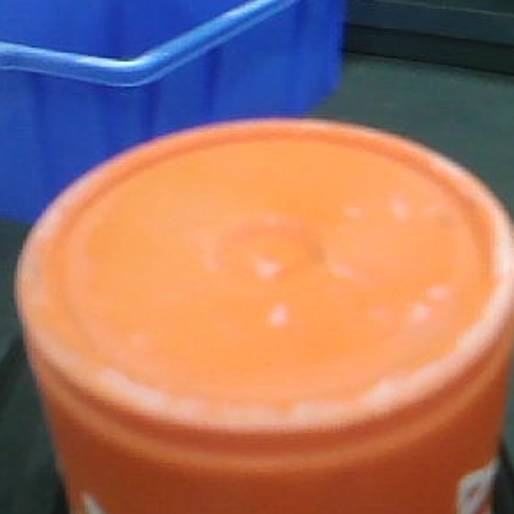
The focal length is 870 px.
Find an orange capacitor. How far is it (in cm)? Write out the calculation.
Pixel: (271, 338)
Opposite edges: (30, 360), (511, 360)
Size in the image = 511 - 30 = 481 px
Real size ≈ 4.4 cm
Distance = focal length × real size / size in the image = 870 × 4.4 / 481 = 8.0 cm
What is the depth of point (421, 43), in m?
1.172
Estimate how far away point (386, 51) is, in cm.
120.1
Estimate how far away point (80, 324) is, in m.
0.081
